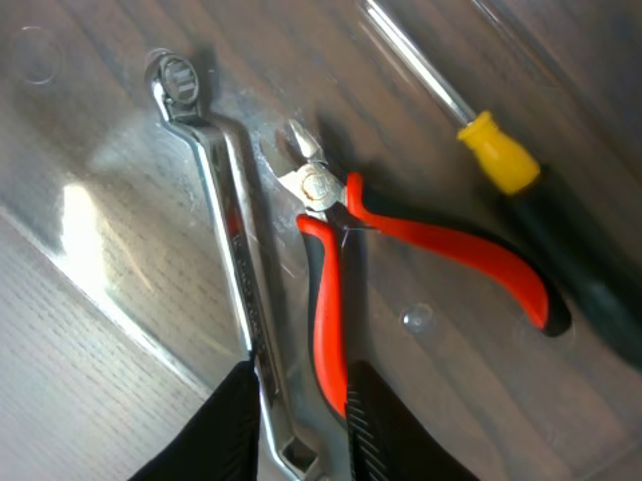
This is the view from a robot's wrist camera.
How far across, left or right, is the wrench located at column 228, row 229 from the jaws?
left 0.025m
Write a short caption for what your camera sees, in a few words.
Hand tools on a clear plastic surface
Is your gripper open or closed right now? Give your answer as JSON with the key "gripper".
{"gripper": "open"}
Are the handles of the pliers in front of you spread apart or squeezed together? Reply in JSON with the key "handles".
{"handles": "spread apart"}
